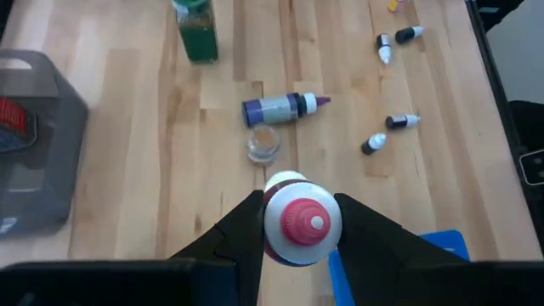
**Question:** depth check: the cap at 304,215 vs the green jar at 195,18, which is farther
1. the cap
2. the green jar
**Answer:** 2

**Question:** What's the actual width across the cap at 304,215?
**Answer:** 1.6 cm

**Question:** Measure how far the cap at 304,215 and the green jar at 195,18 are from each other.
1. 60.4 cm
2. 30.5 cm
**Answer:** 2

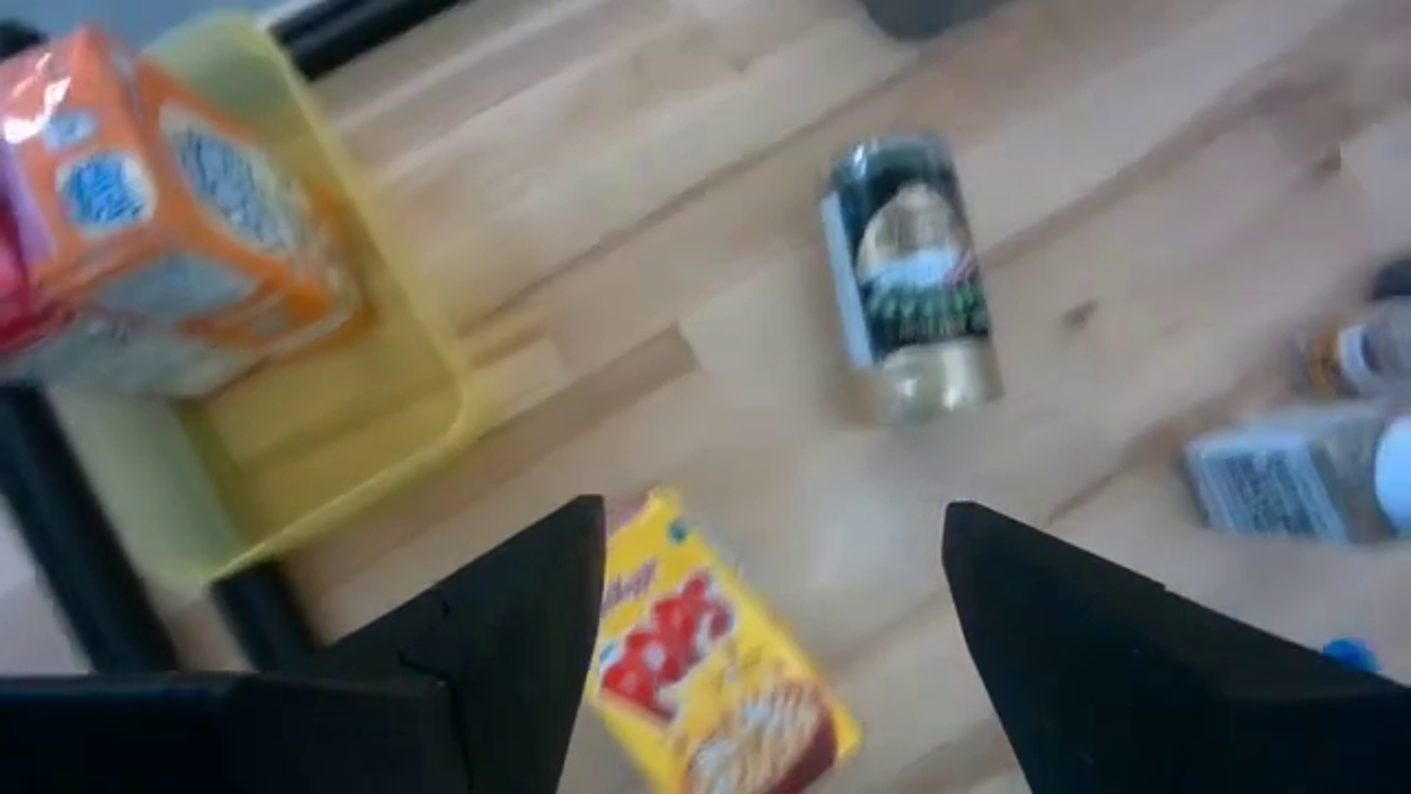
**Question:** depth check: the dark seasoning can at 913,309 vs the orange box at 179,239, which is farther
1. the orange box
2. the dark seasoning can
**Answer:** 2

**Question:** What's the actual width across the dark seasoning can at 913,309?
1. 5.5 cm
2. 10.4 cm
3. 19.8 cm
**Answer:** 1

**Question:** Measure how far the yellow bin at 345,422 and the dark seasoning can at 913,309 are from each other.
1. 24.6 cm
2. 47.9 cm
3. 93.4 cm
**Answer:** 1

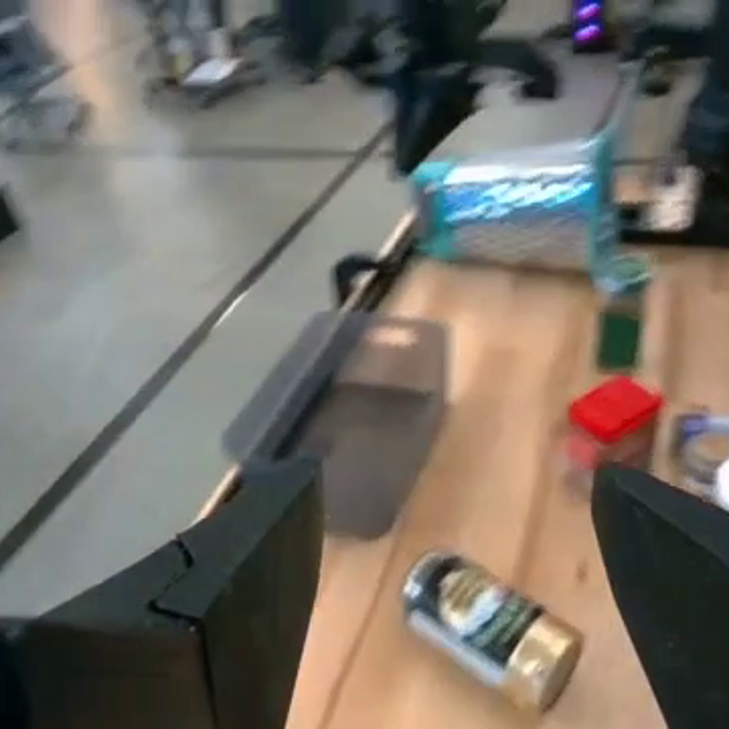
**Question:** What's the actual width across the container at 509,644?
1. 38.3 cm
2. 10.5 cm
3. 20.0 cm
4. 5.5 cm
**Answer:** 4

